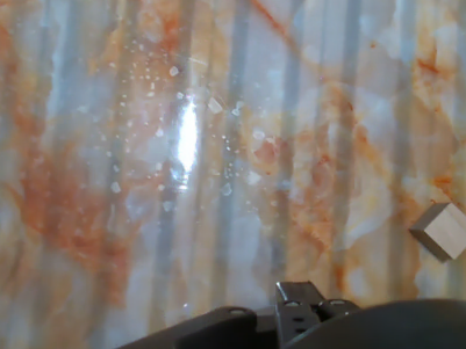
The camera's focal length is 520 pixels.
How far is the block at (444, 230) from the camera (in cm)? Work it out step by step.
True span ≈ 3.7 cm
Endpoints: (425, 212), (464, 248)
Span in the image = √((464 − 425)² + (248 − 212)²) = 53 px
Depth = focal length × true span / span in the image = 520 × 3.7 / 53 = 36.3 cm
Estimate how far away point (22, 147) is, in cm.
42.0
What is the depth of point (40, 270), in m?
0.411
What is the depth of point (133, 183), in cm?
41.7
